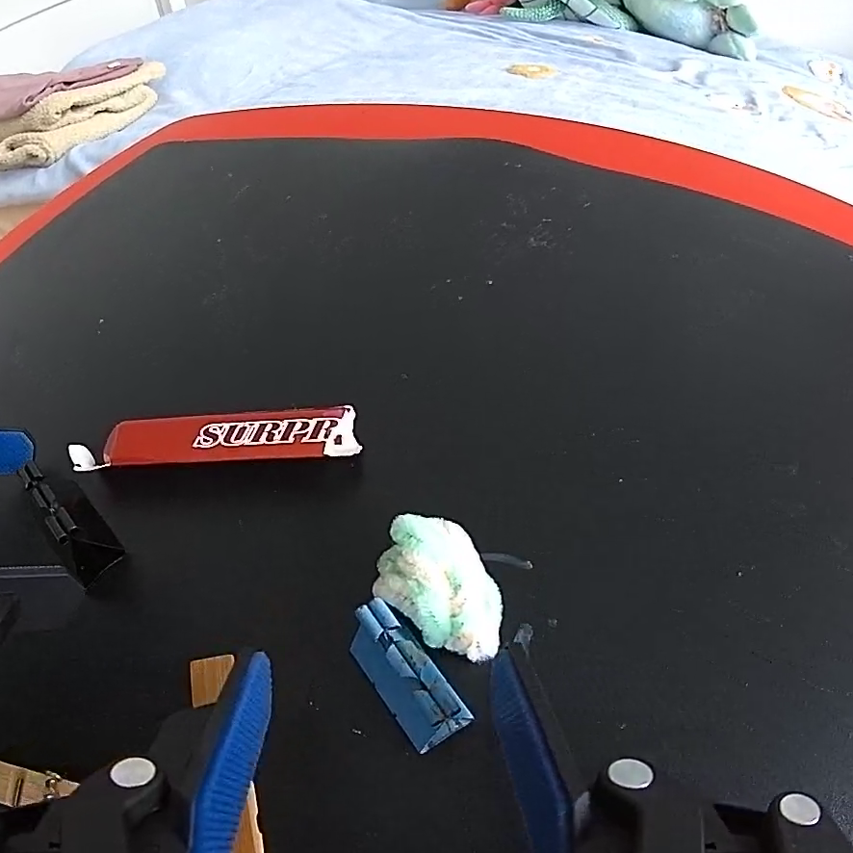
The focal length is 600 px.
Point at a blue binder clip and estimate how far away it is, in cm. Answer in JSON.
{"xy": [385, 649], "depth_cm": 12.6}
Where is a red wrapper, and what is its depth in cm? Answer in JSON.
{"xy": [294, 431], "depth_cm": 16.8}
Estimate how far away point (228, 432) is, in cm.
17.1
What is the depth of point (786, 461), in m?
0.155
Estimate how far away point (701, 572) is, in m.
0.140
